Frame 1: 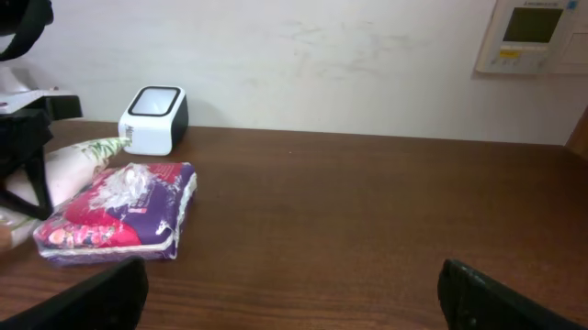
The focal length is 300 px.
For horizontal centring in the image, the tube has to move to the right.
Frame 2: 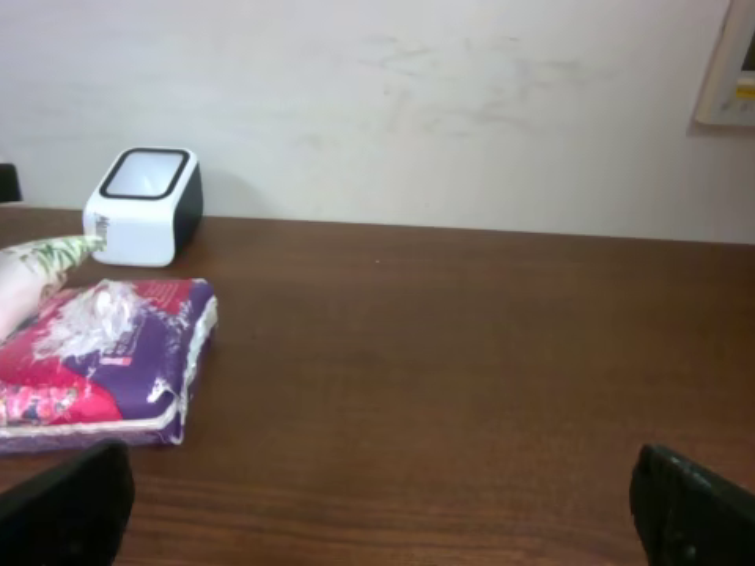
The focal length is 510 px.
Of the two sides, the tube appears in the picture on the left.
